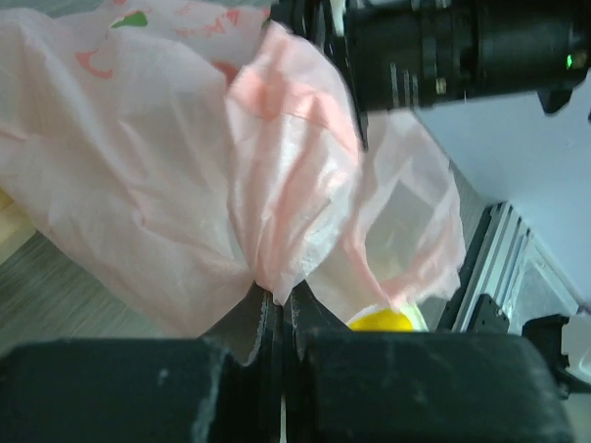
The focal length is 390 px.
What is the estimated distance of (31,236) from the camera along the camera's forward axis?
29.8cm

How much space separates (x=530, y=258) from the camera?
698 millimetres

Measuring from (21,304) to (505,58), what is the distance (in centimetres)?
34.9

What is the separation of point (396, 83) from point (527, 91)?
0.065 m

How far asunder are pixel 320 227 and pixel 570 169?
67.2cm

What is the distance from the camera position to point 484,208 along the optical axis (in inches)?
27.90

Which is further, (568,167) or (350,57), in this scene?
(568,167)

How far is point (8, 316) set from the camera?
27.6cm

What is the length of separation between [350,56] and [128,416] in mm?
190

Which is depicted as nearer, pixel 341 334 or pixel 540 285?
pixel 341 334

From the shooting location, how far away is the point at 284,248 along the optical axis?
0.357ft

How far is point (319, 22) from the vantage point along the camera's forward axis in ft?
0.601

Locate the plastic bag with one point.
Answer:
(142,175)

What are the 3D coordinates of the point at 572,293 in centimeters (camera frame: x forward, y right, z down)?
(74.3, 53.8, 14.1)

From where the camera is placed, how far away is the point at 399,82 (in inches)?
7.50

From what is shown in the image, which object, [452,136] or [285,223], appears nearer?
[285,223]

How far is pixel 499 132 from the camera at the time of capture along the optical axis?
0.632 m

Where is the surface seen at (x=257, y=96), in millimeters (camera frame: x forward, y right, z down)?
(116, -11, -38)
